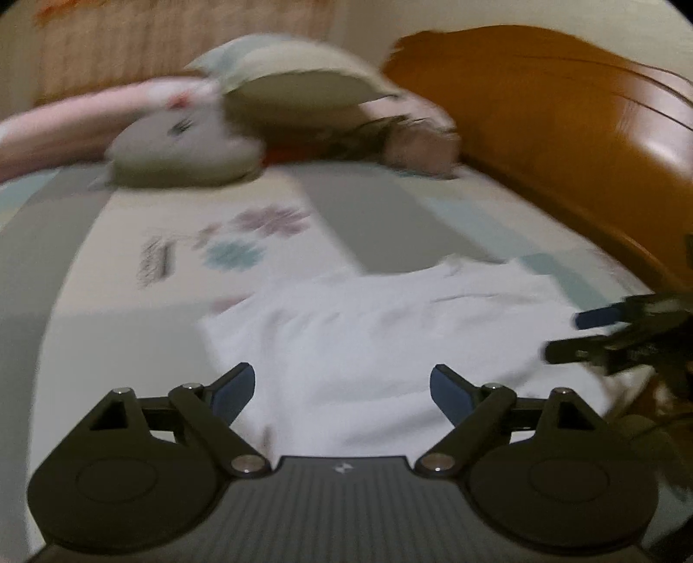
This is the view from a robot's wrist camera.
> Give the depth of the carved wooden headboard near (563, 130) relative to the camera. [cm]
I'd say 73.9 cm.
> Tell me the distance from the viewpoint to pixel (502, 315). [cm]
Pixel (502, 315) sits about 33.1 cm away.
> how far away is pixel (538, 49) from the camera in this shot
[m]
0.771 m.
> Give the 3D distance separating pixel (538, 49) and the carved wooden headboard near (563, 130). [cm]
I get 39.8 cm.
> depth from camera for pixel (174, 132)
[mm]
Close to 543 mm.
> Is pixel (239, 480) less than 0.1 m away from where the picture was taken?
yes
